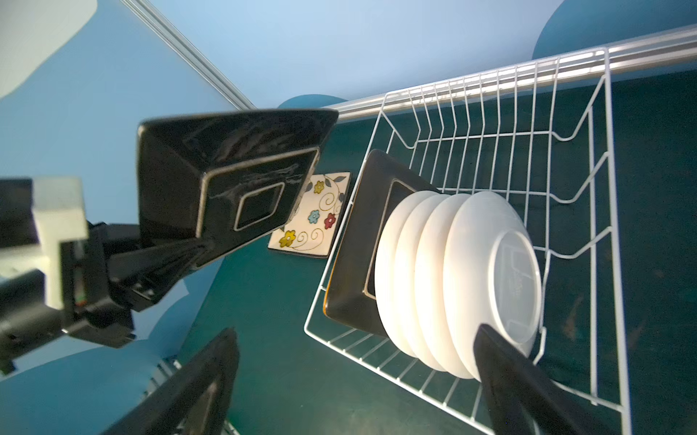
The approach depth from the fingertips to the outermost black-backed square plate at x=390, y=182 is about 22.3 centimeters.
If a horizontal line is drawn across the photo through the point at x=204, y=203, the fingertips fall below it.
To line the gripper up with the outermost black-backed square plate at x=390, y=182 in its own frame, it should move 5.5 centimeters right and 3.4 centimeters down.
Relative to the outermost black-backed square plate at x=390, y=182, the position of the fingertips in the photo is lower.
